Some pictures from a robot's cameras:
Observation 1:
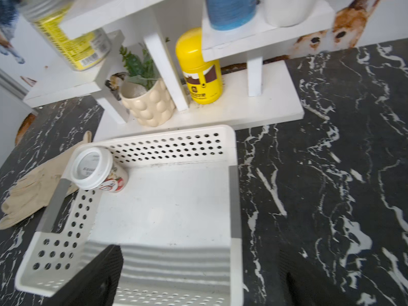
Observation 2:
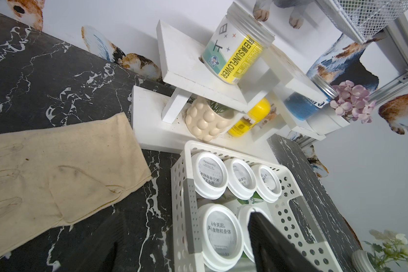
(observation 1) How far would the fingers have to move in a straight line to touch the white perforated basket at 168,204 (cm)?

My estimate: 22.0 cm.

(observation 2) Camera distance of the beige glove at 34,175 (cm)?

Estimated at 19.3 cm.

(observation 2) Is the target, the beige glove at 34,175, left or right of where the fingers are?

Left.

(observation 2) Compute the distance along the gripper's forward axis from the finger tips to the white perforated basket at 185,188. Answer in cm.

Approx. 11.0 cm.

